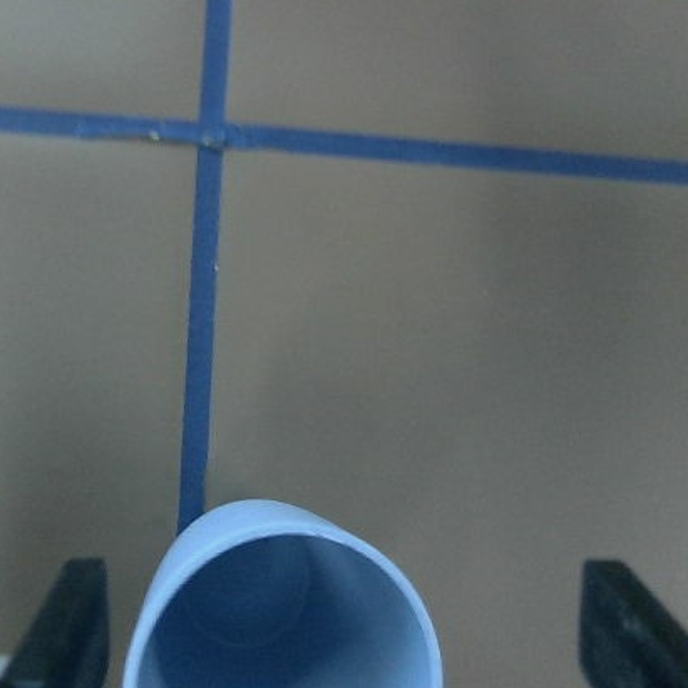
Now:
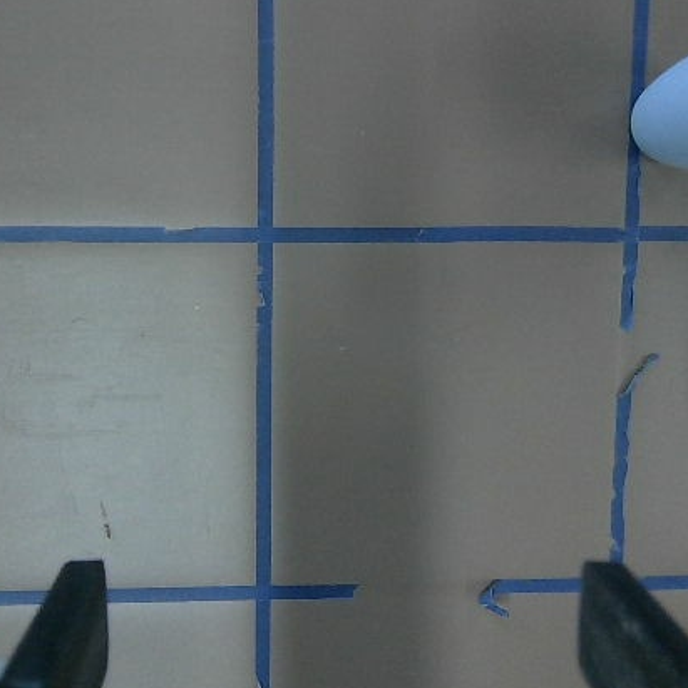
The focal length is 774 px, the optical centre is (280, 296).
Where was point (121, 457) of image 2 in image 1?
out of view
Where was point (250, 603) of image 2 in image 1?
out of view
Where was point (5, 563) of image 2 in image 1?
out of view
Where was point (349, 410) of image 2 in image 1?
out of view
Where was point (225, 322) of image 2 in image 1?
out of view
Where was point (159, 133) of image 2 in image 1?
out of view
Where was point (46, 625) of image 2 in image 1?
on the gripper
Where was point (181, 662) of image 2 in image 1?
out of view
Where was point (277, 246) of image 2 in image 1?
out of view
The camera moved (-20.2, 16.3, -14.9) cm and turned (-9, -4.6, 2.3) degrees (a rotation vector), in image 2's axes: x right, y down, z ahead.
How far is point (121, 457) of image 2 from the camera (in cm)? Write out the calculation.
In image 1: out of view, so can't triangulate
Depth by eye ~ 50.6 cm
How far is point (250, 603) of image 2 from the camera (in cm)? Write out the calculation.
In image 1: out of view, so can't triangulate
Depth by eye ~ 51.9 cm
